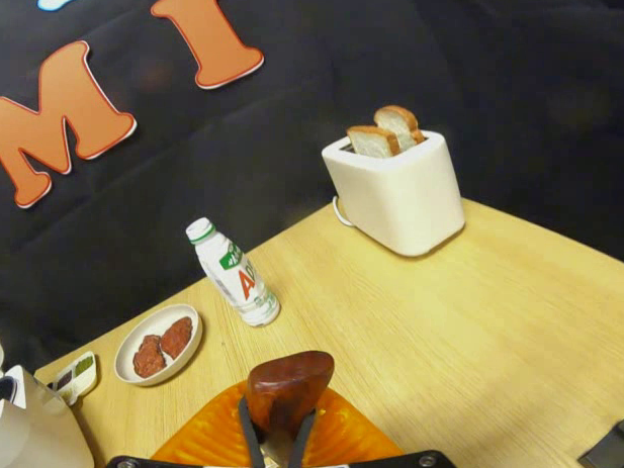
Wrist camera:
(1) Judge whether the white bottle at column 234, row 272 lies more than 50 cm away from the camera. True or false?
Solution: false
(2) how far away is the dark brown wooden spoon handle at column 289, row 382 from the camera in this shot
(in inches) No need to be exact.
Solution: Approximately 4 in.
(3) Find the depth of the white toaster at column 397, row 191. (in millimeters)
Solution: It's roughly 381 mm from the lens.
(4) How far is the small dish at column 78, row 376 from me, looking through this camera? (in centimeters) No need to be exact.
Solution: 48 cm from the camera.
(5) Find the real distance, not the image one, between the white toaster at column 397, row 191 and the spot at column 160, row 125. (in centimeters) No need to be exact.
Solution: Estimated: 50 cm.
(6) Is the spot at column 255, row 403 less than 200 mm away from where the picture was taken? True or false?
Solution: true
